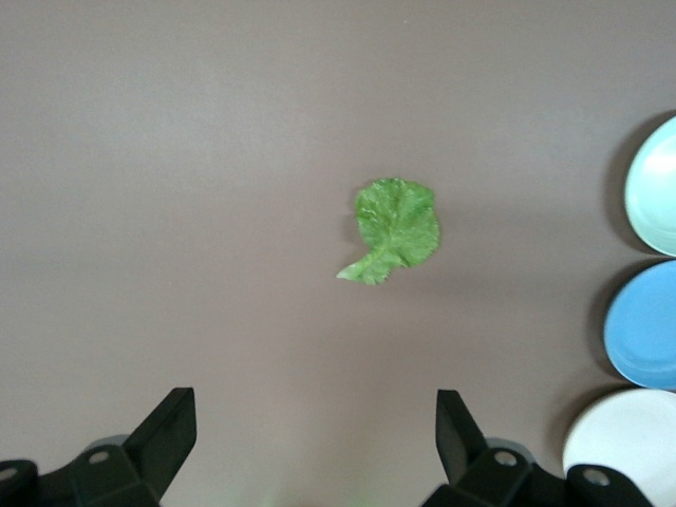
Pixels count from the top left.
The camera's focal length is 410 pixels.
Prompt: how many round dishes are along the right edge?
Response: three dishes

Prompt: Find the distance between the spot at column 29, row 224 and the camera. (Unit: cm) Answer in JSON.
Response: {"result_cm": 56.8}

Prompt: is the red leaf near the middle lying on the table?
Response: it's on the table, but it's green

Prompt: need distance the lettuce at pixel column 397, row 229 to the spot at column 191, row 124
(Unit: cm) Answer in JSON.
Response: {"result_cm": 30.9}

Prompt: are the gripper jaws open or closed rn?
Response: The gripper jaws are open, with a wide gap between them.

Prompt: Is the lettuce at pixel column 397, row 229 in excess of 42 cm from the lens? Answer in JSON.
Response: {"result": true}

